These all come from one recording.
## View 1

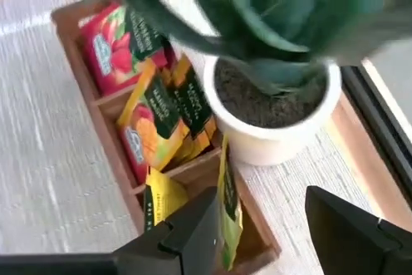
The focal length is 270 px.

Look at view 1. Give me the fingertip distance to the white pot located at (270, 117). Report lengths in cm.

Approx. 8.0 cm

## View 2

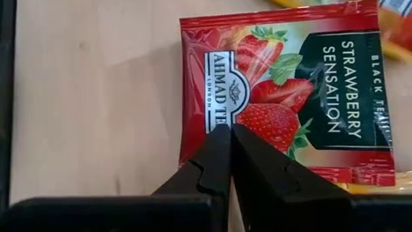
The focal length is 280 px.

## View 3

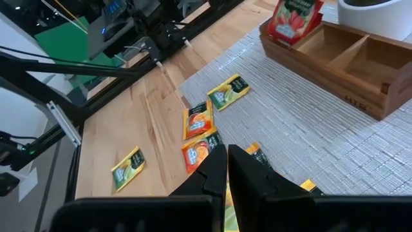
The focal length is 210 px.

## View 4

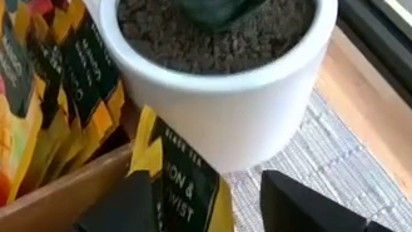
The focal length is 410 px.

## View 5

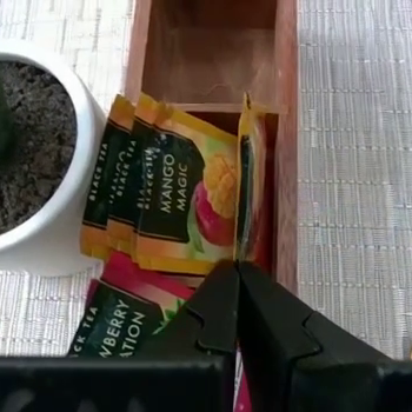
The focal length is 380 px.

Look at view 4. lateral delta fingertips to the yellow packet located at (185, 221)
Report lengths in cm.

0.7 cm left

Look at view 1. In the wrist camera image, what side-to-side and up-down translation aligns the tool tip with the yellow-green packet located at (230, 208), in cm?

1.7 cm left, then 2.7 cm down

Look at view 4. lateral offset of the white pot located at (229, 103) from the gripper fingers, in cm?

0.9 cm right

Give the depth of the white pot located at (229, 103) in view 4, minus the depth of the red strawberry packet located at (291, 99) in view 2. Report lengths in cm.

4.4 cm

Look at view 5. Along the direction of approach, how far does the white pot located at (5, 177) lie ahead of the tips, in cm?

Approx. 4.8 cm

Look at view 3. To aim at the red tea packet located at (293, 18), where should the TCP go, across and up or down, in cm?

12.5 cm right, then 8.9 cm up

